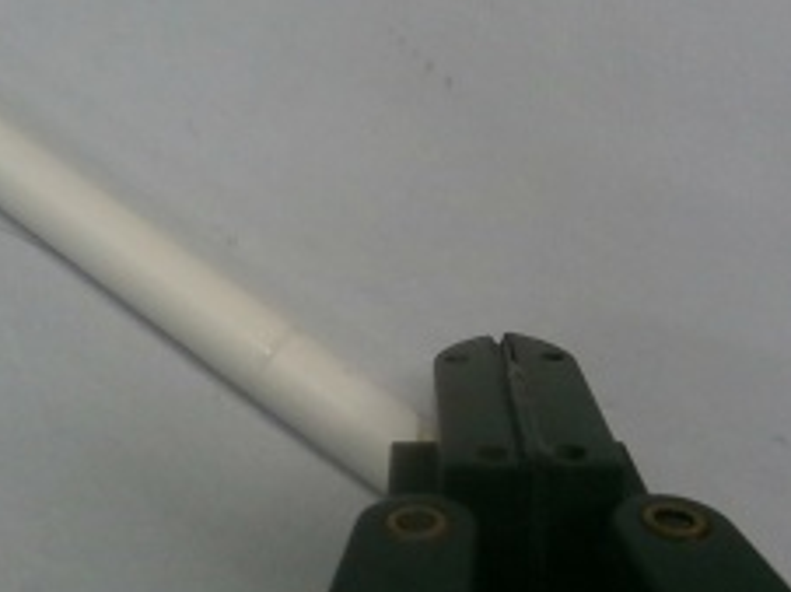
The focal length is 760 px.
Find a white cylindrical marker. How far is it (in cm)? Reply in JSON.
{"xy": [243, 338], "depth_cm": 11.5}
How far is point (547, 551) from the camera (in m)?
0.076
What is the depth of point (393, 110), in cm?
13.3
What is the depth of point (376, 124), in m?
0.133
